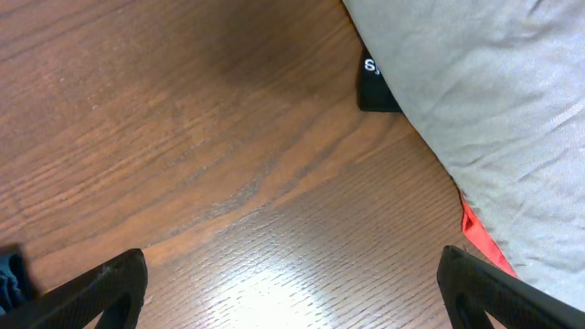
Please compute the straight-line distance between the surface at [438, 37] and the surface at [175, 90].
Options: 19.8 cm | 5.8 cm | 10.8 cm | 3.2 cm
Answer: 19.8 cm
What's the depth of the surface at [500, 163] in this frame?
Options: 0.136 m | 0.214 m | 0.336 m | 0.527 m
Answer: 0.214 m
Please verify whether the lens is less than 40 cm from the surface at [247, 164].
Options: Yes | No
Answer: Yes
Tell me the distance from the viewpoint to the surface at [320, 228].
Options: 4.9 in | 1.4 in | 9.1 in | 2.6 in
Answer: 9.1 in
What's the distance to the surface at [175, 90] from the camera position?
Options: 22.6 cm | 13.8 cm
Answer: 22.6 cm
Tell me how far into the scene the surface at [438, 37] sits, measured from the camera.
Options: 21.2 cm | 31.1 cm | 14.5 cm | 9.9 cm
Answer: 21.2 cm
